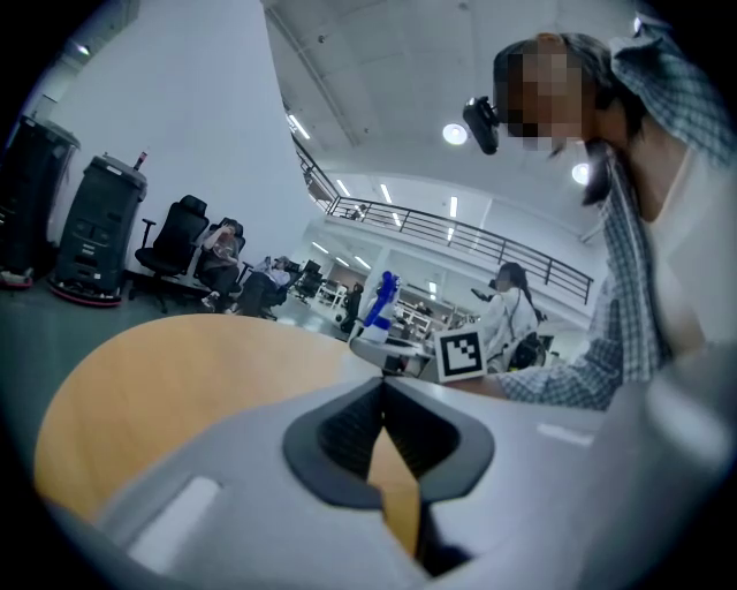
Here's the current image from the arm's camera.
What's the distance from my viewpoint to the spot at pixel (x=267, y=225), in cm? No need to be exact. 247 centimeters
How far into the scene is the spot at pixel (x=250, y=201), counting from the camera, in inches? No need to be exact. 79 inches
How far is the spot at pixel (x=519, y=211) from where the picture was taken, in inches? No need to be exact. 182 inches
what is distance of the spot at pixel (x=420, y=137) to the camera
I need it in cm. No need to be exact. 480 centimeters
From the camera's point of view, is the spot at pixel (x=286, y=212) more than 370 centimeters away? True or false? false
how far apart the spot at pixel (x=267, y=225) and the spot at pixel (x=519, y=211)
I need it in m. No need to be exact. 7.43 meters
